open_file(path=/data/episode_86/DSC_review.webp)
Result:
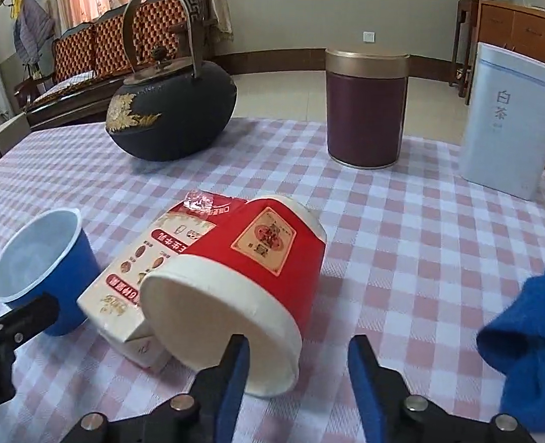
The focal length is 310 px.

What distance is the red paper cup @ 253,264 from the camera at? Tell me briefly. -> 4.4 inches.
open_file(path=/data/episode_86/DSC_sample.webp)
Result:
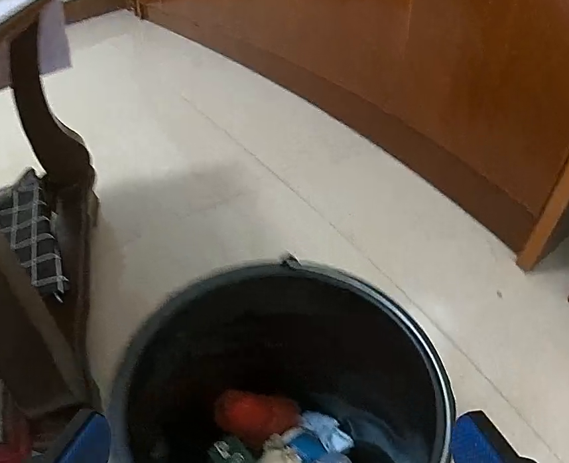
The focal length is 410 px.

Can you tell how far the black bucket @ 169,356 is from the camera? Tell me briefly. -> 12.0 inches, roughly.
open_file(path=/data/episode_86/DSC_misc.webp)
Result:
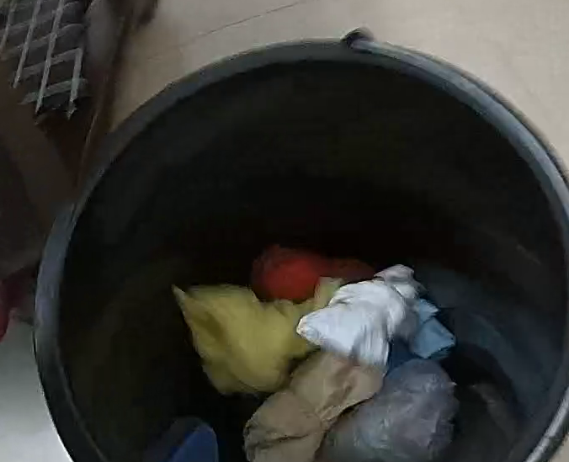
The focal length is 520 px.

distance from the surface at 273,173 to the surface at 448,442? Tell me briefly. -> Straight line: 7.8 inches.
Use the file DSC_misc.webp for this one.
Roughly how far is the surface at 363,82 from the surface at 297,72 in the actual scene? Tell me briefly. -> Straight line: 1.3 inches.
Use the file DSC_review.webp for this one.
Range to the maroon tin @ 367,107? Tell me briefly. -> Somewhere near 9.0 inches.
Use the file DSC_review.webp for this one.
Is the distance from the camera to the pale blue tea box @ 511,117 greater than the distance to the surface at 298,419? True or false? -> true
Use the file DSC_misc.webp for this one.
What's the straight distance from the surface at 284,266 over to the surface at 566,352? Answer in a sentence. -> My estimate is 9.1 inches.
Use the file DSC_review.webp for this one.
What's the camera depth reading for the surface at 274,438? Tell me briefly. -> 4.4 inches or so.
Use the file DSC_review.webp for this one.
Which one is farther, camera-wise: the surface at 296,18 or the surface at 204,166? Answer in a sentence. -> The surface at 296,18 is further.
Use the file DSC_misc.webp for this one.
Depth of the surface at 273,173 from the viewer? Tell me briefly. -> Roughly 12.4 inches.
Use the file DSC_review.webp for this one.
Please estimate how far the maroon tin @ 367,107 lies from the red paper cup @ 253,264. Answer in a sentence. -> They're about 7.0 inches apart.
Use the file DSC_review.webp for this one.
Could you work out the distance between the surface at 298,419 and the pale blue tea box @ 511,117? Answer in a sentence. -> They're about 10.2 inches apart.
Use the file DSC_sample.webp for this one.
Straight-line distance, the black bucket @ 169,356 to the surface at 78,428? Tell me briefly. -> About 9.0 inches, straight-line.
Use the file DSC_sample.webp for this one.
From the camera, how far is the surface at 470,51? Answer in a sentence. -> That's 24.3 inches.
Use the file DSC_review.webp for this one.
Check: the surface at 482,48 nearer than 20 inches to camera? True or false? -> true
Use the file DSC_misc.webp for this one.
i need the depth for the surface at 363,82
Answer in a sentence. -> The surface at 363,82 sits about 10.0 inches away.
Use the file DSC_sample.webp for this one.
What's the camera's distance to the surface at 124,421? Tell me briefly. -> Approximately 9.0 inches.
